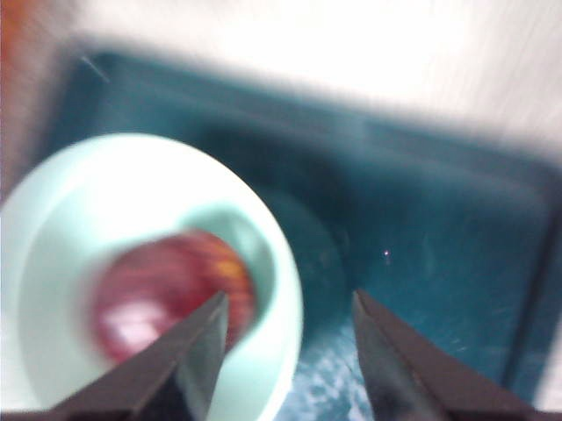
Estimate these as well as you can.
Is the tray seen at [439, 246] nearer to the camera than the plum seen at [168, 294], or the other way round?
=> The nearer one is the plum.
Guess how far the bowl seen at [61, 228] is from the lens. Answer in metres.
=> Depth: 0.172m.
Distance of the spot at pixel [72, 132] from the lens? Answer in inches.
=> The depth is 9.1in.
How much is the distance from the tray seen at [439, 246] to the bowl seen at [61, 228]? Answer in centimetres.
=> My estimate is 16.6cm.
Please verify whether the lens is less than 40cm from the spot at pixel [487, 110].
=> Yes
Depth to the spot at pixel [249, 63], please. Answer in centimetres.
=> Roughly 21.3cm.
